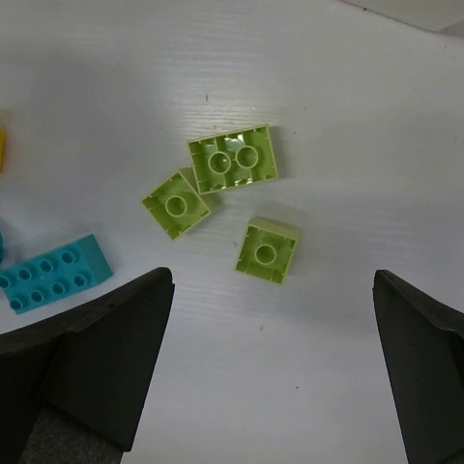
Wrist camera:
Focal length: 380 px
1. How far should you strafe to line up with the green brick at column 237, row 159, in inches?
0.9 inches to the left.
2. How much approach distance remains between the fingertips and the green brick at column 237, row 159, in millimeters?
87 millimeters.
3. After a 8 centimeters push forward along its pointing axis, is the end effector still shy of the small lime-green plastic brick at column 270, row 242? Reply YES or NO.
NO.
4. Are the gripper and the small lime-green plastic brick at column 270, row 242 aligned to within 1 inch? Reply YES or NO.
NO.
